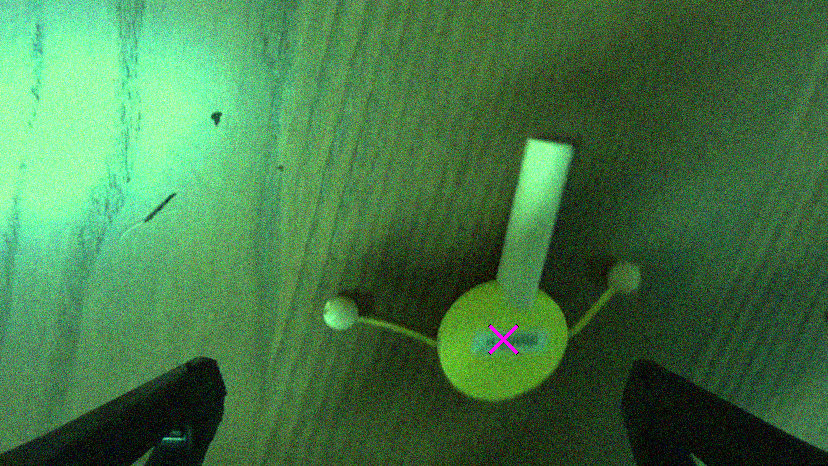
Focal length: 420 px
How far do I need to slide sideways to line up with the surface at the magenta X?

right by 3.3 cm

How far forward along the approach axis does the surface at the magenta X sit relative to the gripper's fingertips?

5.3 cm

